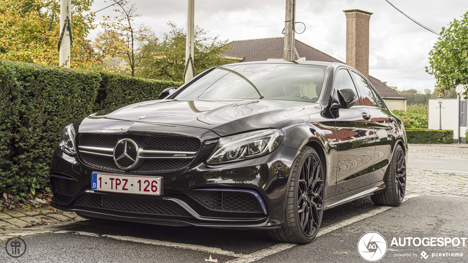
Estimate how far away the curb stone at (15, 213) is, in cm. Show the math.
Edges: (6, 210), (24, 216)
True span ≈ 20.2 cm
Span in the image = √((24 − 6)² + (216 − 210)²) = 19 px
Focal length ≈ 470 px
Distance from the camera = focal length × true span ÷ span in the image = 470 × 20.2 ÷ 19 = 499.7 cm
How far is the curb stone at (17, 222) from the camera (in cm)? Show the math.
Edges: (3, 220), (31, 225)
True span ≈ 27.7 cm
Span in the image = √((31 − 3)² + (225 − 220)²) = 28 px
Distance from the camera = focal length × true span ÷ span in the image = 470 × 27.7 ÷ 28 = 465.0 cm
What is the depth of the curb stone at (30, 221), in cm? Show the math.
Edges: (19, 218), (41, 224)
True span ≈ 23.1 cm
Span in the image = √((41 − 19)² + (224 − 218)²) = 23 px
Distance from the camera = focal length × true span ÷ span in the image = 470 × 23.1 ÷ 23 = 472.0 cm
